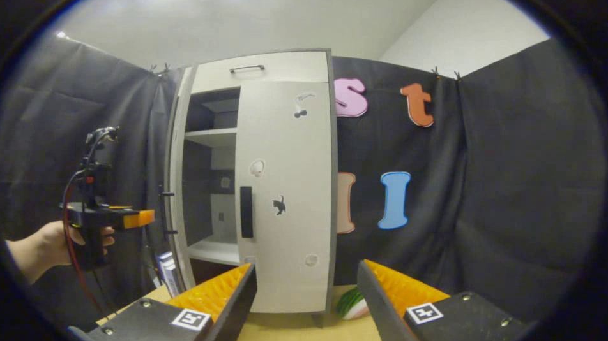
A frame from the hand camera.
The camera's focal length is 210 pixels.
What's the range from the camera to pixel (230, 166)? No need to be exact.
Looks like 84 cm.
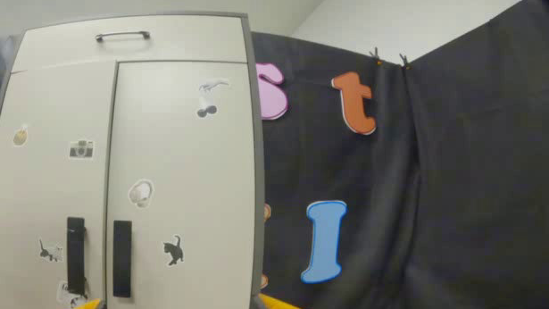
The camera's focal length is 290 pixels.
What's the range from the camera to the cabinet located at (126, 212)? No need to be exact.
Looks like 41 cm.
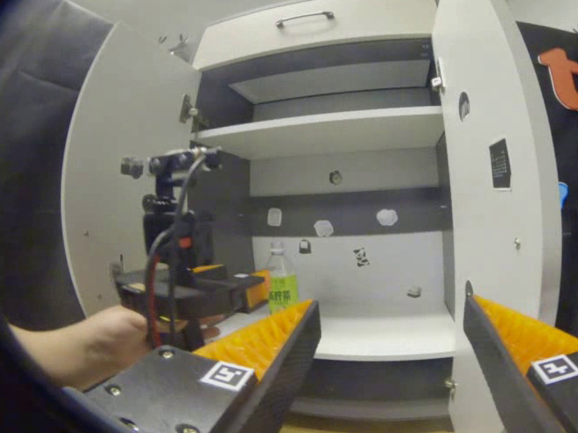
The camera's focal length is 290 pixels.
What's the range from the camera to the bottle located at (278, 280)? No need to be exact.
Looks like 50 cm.
